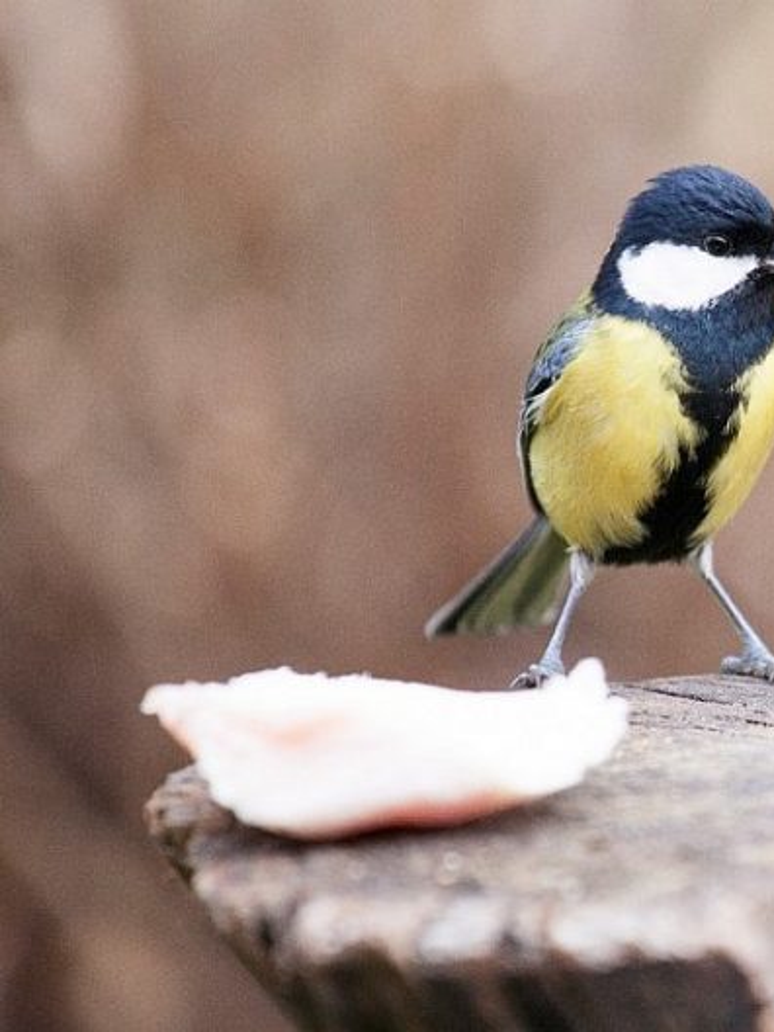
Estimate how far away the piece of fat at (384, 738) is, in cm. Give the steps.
Opposite edges: (158, 723), (630, 711)
Real span ~ 6.2 cm
Span in the image = sqrt((630 - 158)**2 + (723 - 711)**2) = 472 px
Focal length ~ 24100 px
Depth = focal length * real span / span in the image = 24100 * 6.2 / 472 = 316.6 cm
